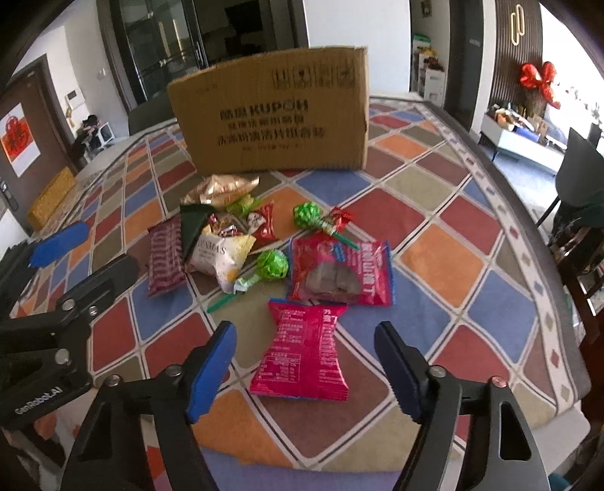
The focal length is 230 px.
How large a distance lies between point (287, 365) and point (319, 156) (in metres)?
0.227

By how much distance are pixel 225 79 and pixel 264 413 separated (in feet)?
0.978

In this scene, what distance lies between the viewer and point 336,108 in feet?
0.658

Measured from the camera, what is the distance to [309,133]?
0.231 meters

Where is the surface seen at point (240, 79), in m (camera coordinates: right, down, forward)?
(-0.067, -0.187, 0.180)

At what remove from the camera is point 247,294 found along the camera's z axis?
0.603ft

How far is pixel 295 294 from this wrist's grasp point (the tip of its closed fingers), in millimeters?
43

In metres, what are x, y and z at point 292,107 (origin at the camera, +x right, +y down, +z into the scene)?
(-0.013, -0.160, 0.207)

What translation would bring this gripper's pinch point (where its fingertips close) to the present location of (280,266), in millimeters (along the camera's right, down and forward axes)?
(-20, -32, 44)

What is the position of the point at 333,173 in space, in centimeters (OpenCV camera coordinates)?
(3.4, -10.6, 27.0)

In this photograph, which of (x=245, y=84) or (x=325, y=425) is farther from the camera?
(x=245, y=84)

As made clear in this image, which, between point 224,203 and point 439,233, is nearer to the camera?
point 439,233

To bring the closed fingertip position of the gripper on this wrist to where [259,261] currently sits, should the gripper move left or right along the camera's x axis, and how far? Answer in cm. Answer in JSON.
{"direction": "left", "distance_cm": 3.6}

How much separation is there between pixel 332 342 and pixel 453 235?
0.164m

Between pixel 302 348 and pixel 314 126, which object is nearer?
pixel 302 348

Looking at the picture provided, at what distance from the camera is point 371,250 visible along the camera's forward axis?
17.7 centimetres

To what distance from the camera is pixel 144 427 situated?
0.114m

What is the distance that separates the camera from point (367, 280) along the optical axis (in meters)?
0.163

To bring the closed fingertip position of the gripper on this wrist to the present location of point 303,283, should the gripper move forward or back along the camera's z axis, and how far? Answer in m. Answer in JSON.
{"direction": "forward", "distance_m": 0.042}

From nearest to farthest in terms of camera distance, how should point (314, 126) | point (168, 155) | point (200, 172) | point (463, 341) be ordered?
point (463, 341), point (314, 126), point (200, 172), point (168, 155)

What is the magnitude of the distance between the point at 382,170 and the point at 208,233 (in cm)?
21.6

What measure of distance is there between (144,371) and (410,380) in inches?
7.72

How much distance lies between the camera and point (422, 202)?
22.6cm

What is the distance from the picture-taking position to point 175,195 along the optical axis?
0.956ft

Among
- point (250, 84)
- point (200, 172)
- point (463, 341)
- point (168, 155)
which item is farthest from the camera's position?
point (168, 155)

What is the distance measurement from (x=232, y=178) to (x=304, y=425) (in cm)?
23.6

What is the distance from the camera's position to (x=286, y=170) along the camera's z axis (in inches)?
11.21
